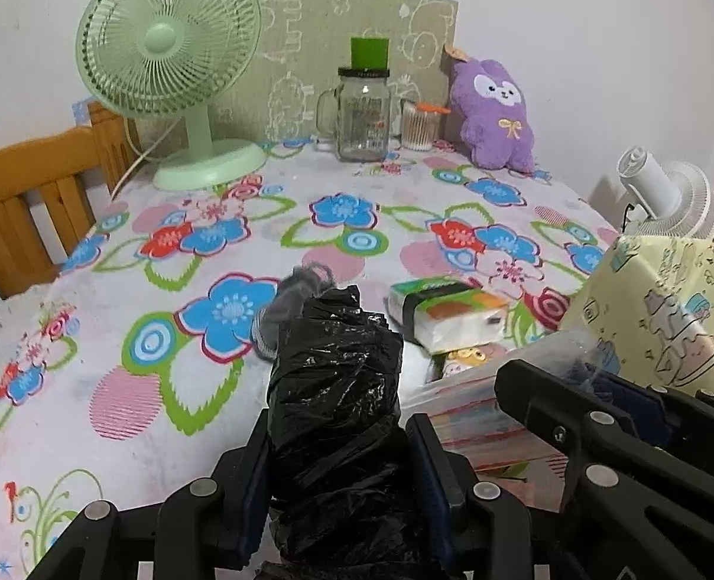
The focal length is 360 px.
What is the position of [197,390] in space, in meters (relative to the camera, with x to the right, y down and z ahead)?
(-0.099, 0.061, 0.204)

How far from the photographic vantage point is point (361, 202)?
400mm

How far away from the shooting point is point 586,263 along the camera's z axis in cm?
33.7

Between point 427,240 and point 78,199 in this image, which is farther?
point 78,199

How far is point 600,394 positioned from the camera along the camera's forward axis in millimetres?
99

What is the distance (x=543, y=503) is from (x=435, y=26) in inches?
26.41

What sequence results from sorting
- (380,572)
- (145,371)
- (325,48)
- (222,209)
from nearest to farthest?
1. (380,572)
2. (145,371)
3. (222,209)
4. (325,48)

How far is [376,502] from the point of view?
7.9 cm

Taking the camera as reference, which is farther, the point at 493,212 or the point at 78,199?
the point at 78,199

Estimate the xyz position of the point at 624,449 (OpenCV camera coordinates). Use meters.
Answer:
(0.061, 0.034, 0.060)

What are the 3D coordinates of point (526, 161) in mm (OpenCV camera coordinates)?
(279, -216, 528)

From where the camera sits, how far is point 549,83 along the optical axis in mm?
579

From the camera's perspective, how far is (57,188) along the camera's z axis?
0.498 metres

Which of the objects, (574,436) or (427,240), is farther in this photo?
(427,240)

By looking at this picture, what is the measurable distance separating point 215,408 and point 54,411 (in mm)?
127

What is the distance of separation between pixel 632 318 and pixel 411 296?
0.142 metres

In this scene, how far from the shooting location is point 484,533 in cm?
5.9

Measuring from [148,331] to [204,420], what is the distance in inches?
3.80

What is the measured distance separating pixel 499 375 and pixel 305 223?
282 millimetres

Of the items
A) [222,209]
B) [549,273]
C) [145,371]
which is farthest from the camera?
[222,209]

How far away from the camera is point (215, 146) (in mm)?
511

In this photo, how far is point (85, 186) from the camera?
0.535 meters

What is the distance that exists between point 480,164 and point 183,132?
0.498m
